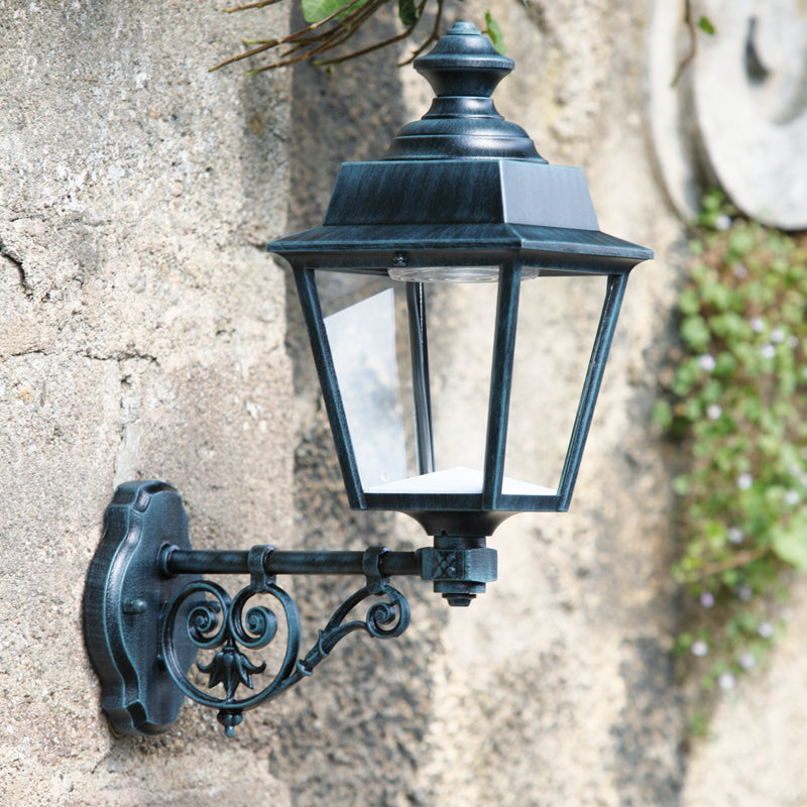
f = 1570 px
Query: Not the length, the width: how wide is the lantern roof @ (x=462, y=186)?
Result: 198 mm.
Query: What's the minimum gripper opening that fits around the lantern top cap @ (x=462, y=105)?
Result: 86 mm.
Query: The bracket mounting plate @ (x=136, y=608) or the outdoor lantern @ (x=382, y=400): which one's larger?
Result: The outdoor lantern.
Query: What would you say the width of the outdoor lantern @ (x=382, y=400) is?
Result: 247 mm.
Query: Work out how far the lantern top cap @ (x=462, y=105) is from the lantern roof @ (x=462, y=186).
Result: 76 mm.
